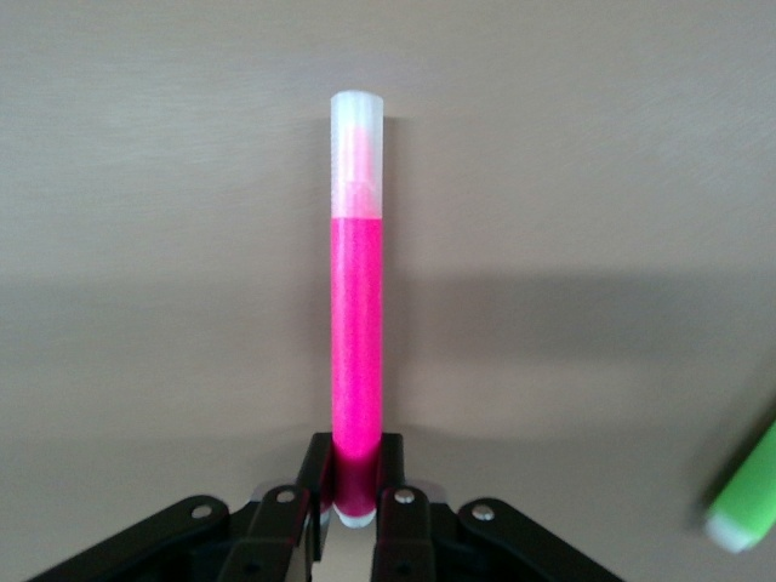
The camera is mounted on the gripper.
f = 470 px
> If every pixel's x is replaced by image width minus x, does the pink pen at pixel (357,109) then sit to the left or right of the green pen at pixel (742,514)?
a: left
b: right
b
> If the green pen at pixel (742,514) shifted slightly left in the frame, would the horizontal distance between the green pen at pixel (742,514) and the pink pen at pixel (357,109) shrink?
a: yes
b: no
a
